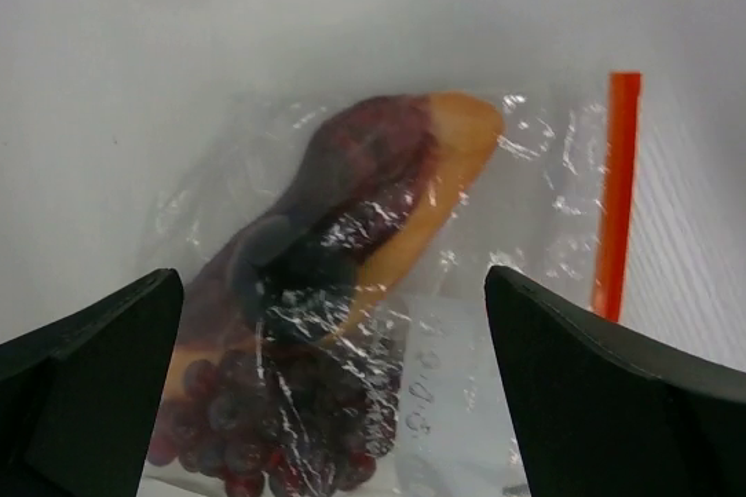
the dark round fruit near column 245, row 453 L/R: left
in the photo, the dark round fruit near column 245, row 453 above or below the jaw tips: below
